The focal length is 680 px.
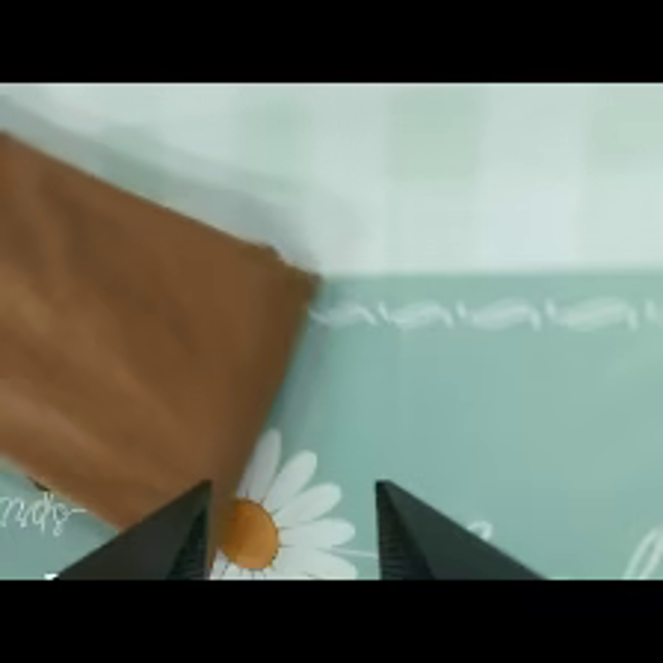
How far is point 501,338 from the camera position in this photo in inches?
10.90

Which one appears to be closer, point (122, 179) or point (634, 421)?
point (634, 421)

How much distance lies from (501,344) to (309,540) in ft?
0.441

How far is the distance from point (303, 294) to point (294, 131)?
0.073m

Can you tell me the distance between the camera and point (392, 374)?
30.1 centimetres

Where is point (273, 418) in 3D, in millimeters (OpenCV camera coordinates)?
(-7, 25, 334)

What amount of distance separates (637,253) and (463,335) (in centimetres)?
7.1

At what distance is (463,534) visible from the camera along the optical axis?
0.156m

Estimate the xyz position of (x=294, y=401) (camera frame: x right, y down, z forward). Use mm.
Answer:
(3, 16, 326)

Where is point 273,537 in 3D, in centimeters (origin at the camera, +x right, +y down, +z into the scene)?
(-0.7, 8.6, 34.5)

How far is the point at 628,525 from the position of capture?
0.859ft

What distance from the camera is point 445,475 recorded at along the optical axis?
0.969 ft

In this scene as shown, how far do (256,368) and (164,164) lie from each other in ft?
0.375

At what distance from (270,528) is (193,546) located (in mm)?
182

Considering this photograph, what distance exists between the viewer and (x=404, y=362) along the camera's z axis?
29.8cm

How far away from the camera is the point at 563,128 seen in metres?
0.256

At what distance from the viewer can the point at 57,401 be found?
360 mm

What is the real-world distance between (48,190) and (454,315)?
215 millimetres

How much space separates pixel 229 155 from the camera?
1.054 ft
